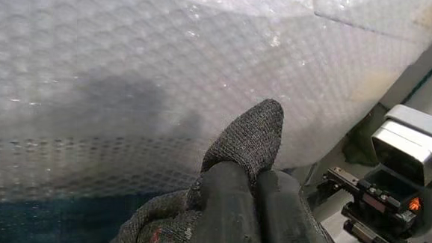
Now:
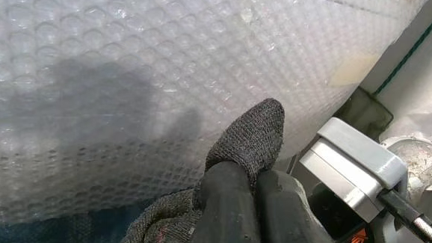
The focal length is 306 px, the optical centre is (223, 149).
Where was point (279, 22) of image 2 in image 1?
[310, 44]
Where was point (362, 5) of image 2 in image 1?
[382, 31]
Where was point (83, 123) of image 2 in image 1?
[148, 118]
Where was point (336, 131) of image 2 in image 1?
moved
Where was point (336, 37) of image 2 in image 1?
[358, 57]
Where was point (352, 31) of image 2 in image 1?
[373, 53]
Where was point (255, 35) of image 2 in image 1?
[290, 54]
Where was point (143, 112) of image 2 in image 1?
[194, 112]
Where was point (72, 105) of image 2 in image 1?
[143, 103]
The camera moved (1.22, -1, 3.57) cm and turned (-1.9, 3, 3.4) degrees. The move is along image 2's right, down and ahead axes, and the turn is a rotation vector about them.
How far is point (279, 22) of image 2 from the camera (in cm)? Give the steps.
Match in image 1: (310, 44)
Lens distortion: small
Without the rotation = (310, 44) rotated by (1.9, -3, -3.4) degrees = (287, 29)
Disparity in x = 287 - 279 = 8 px, too small to triangulate
Depth by eye ≈ 18.0 cm
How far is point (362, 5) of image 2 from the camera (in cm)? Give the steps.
Match in image 1: (382, 31)
Lens distortion: small
Without the rotation = (382, 31) rotated by (1.9, -3, -3.4) degrees = (357, 14)
Disparity in y = 14 - 5 = 9 px, too small to triangulate
Depth by eye ≈ 21.3 cm
